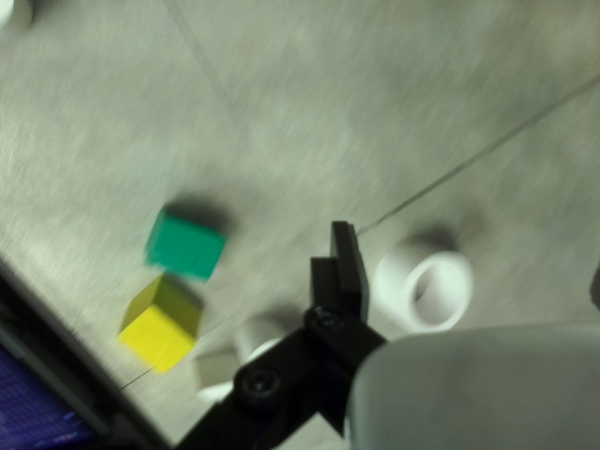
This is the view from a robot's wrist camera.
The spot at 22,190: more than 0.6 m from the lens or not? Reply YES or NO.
NO

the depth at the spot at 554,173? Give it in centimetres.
39.6

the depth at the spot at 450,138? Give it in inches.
13.9

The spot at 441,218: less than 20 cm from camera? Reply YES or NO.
NO

